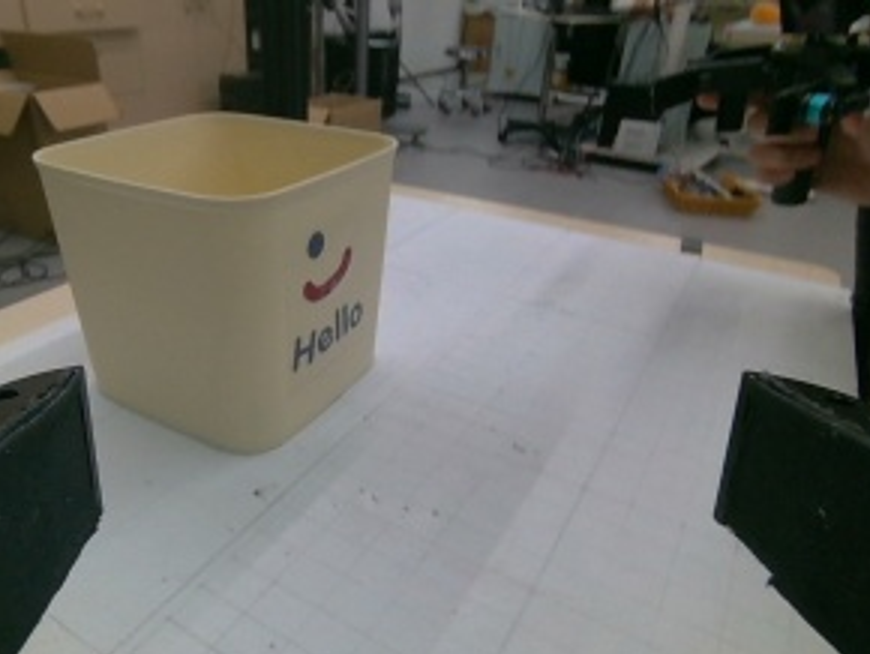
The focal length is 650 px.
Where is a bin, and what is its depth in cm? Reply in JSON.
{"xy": [217, 271], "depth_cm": 29.6}
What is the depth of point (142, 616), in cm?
26.0
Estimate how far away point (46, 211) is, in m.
2.178
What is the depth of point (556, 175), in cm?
286.8
